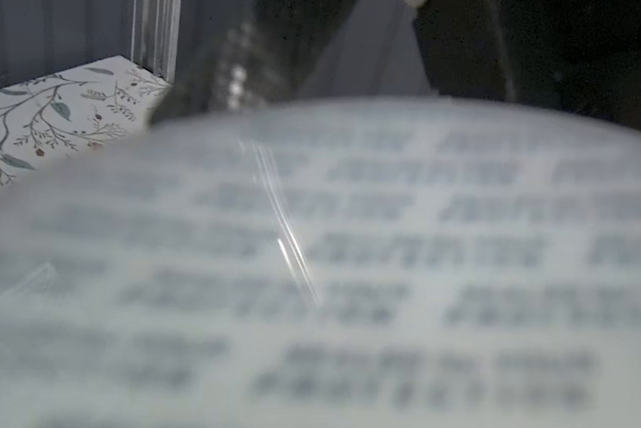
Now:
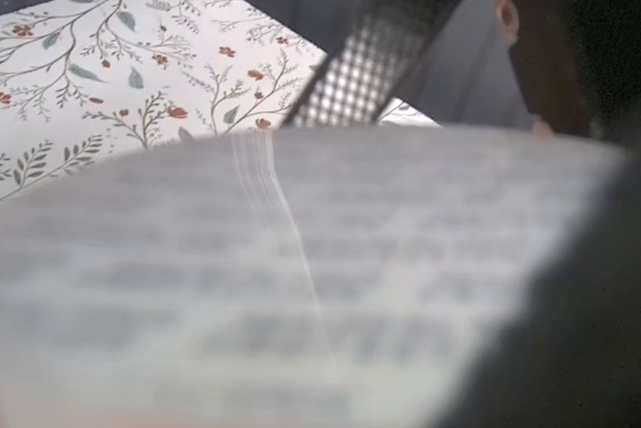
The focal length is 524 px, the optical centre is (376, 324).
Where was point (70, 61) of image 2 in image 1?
[2, 151]
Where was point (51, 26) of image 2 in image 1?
out of view
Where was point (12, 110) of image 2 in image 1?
out of view
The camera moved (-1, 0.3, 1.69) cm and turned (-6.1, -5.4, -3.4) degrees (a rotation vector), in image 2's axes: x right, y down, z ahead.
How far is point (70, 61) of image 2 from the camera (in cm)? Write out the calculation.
Match in image 1: (2, 151)
Lens distortion: small, but non-square pixels can throw off triangulation
Depth ≈ 44.8 cm
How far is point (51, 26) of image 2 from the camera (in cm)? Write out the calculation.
Match in image 1: out of view, so can't triangulate
Depth ≈ 46.6 cm
